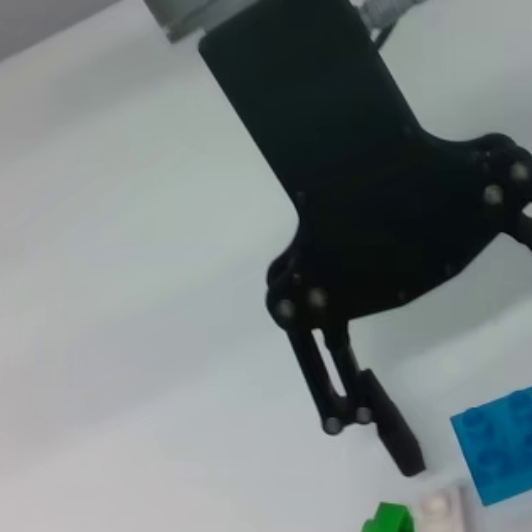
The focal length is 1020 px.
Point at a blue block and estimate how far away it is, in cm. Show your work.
Pixel: (510, 441)
Edge pixels: (496, 399), (530, 489)
Apparent span = √((530 − 496)² + (489 − 399)²) = 96 px
Real span ≈ 3.1 cm
Distance from the camera = focal length × real span / apparent span = 1020 × 3.1 / 96 = 32.9 cm
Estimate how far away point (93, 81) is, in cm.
65.8
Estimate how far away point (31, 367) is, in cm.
46.3
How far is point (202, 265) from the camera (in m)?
0.471
